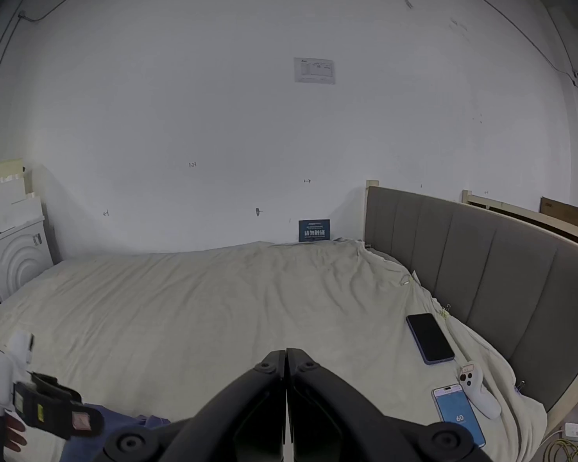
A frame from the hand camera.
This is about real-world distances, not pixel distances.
Q1. Next, the distance between the spot at pixel (x=364, y=297) and the spot at pixel (x=370, y=392).
A1. Roughly 322 millimeters

Q2. Of the spot at pixel (x=323, y=137) and the spot at pixel (x=238, y=289), which one is farther from the camera?
A2. The spot at pixel (x=323, y=137)

Q3. Distance of the spot at pixel (x=432, y=106) from the lens?
A3. Roughly 1112 millimeters

